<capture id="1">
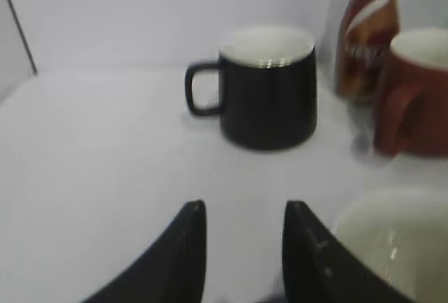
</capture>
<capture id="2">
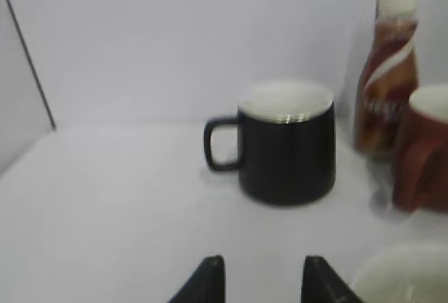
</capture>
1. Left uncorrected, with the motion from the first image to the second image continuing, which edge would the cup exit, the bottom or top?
bottom
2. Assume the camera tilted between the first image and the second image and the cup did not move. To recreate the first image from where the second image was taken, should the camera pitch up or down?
down
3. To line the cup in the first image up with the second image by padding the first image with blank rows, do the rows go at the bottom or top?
top
